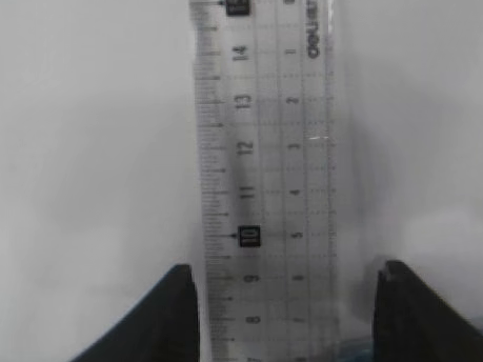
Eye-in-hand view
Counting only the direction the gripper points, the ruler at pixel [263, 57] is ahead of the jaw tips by 11 millimetres.
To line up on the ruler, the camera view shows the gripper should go up.
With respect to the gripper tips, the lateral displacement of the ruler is 4 millimetres to the left.
